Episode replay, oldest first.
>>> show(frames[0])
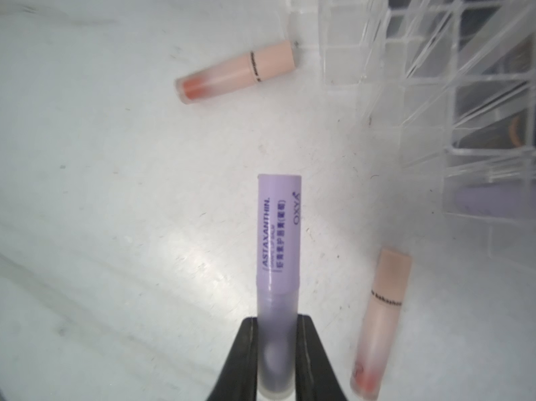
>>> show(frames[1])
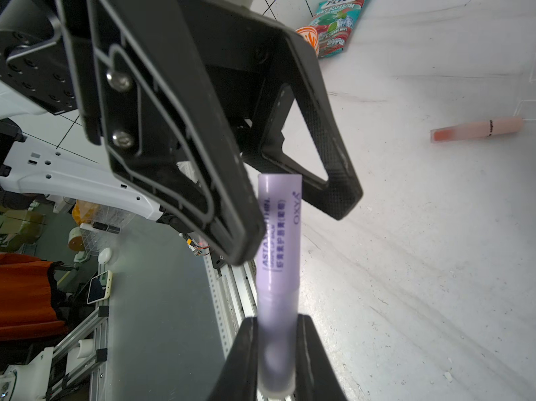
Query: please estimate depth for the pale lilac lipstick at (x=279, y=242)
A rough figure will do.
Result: 76 millimetres
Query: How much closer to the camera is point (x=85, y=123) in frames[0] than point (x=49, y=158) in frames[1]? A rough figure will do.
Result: 72 millimetres
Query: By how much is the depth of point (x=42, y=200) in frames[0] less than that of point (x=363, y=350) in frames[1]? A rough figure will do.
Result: 61 millimetres
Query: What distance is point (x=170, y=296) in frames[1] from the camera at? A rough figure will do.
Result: 555 millimetres
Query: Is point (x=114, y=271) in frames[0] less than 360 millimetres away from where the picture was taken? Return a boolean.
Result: true
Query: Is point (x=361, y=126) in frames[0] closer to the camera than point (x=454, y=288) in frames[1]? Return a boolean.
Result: true
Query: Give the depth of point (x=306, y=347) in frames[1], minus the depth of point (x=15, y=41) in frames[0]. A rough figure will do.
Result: -169 millimetres
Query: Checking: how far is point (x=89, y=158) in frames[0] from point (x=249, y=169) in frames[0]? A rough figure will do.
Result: 159 millimetres
